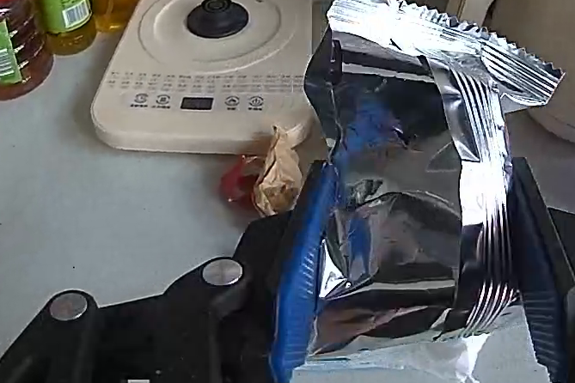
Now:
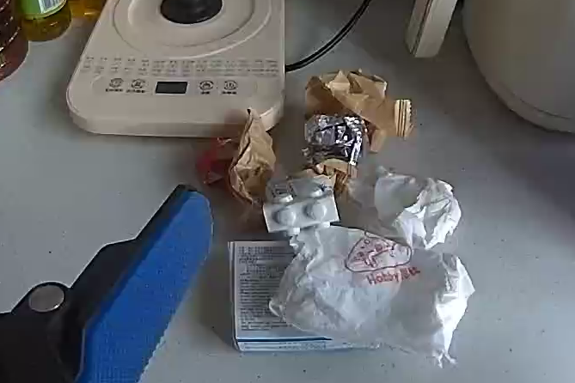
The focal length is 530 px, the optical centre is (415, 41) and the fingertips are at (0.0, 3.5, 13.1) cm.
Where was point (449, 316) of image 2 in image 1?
[474, 338]
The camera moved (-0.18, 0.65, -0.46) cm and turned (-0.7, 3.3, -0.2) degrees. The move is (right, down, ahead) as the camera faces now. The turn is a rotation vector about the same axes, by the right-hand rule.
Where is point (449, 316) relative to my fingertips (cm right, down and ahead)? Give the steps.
Match in image 1: (474, 338)
Lens distortion: too large to triangulate
Depth by eye ≈ 24.4 cm
Right of the camera ≈ 1.8 cm
Down from the camera ≈ 14.0 cm
Offset = (right, down, depth) − fingertips = (1.8, 14.0, 24.4) − (0.0, 3.5, 13.1) = (1.8, 10.5, 11.3) cm
Would closing now pinch that exact spot? no
